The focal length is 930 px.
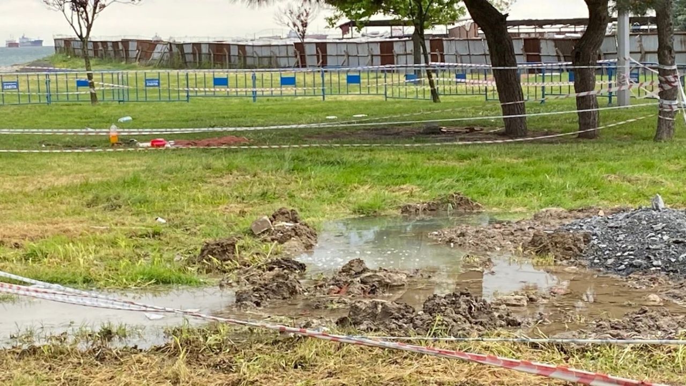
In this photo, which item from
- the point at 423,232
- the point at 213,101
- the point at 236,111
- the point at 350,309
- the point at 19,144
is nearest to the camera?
the point at 350,309

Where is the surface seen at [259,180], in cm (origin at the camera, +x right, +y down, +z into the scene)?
(-103, -16, 1152)

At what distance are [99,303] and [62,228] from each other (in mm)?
3400

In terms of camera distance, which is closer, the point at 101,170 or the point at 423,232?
the point at 423,232

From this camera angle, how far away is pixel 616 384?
153 inches

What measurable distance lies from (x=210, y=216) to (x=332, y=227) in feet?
4.18

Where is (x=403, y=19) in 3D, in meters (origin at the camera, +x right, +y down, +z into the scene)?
(1.99, -5.68, 30.56)

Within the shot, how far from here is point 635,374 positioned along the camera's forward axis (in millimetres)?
4902

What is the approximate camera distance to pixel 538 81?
116 feet

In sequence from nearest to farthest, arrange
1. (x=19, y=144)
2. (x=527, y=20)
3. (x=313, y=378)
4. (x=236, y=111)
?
(x=313, y=378) → (x=19, y=144) → (x=236, y=111) → (x=527, y=20)

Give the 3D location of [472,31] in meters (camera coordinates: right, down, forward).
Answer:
(8.69, -10.85, 62.72)

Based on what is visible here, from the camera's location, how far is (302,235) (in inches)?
339

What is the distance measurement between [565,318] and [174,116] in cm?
1698

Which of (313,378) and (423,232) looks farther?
(423,232)

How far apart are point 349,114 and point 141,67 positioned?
34.7 meters

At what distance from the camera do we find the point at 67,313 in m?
6.41

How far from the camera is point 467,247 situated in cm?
830

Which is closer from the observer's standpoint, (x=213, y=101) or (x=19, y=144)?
(x=19, y=144)

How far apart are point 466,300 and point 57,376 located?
2.57m

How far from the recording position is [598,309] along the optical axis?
6383 millimetres

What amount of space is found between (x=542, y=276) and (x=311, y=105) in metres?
18.6

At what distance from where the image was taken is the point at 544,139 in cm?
1592

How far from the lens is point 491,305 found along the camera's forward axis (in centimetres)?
632
